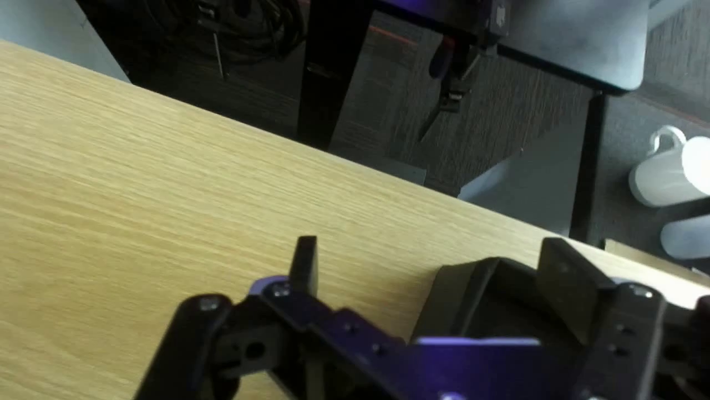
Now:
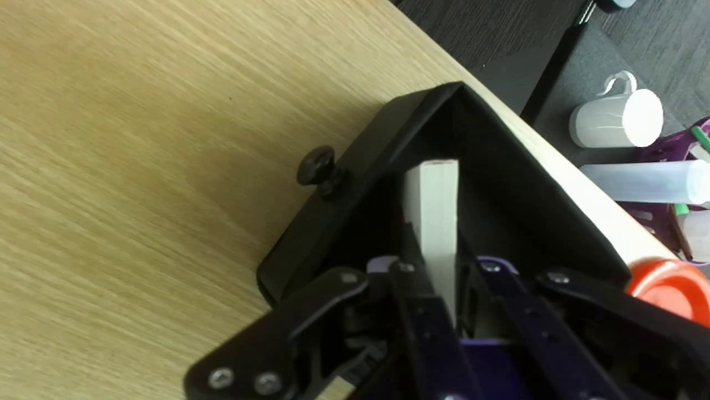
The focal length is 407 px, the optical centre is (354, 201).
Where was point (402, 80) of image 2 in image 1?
[445, 244]
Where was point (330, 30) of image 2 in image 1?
[371, 225]
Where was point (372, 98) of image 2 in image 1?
[423, 269]
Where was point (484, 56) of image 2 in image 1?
[520, 131]
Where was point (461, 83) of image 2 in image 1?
[499, 258]
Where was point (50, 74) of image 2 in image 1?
hidden
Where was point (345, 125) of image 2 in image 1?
[406, 302]
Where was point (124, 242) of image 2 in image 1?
out of view
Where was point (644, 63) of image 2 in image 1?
[690, 83]
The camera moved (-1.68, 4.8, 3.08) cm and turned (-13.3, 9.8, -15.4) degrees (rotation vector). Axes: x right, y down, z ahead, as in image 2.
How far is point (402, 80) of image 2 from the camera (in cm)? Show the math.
Same point in image 1: (445, 244)
Lens distortion: small
With the camera's turn undone = (445, 244) rotated by (13.3, -9.8, 15.4) degrees = (373, 163)
Disparity in y = 163 - 80 = 83 px
Pixels from centre = 163 - 201 = -38 px
Depth = (focal length * move down - pixels from centre * move ahead) / disparity = (407 * 4.8 - (-38) * 3.08) / 83 = (1953.6 - (-117.04)) / 83 = 2070.64 / 83 = 24.9 cm
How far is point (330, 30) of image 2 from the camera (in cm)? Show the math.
Same point in image 1: (371, 225)
Lens distortion: small
With the camera's turn undone = (371, 225) rotated by (13.3, -9.8, 15.4) degrees = (307, 125)
Disparity in y = 125 - 30 = 95 px
Pixels from centre = 125 - 201 = -76 px
Depth = (focal length * move down - pixels from centre * move ahead) / disparity = (407 * 4.8 - (-76) * 3.08) / 95 = (1953.6 - (-234.08)) / 95 = 2187.68 / 95 = 23.0 cm
